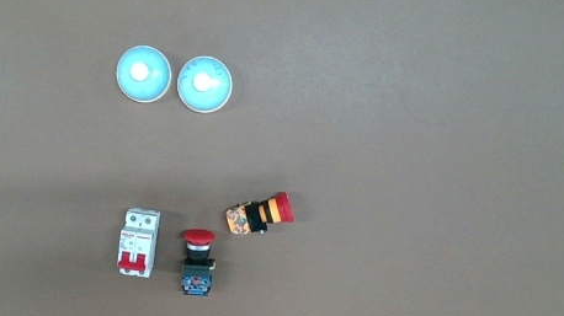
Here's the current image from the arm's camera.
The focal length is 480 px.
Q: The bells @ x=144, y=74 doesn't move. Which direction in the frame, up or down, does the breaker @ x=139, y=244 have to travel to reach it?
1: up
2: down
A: 1
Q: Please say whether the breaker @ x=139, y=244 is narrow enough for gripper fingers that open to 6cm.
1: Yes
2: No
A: 1
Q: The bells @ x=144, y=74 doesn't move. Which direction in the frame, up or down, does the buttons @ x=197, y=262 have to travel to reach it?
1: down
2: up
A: 2
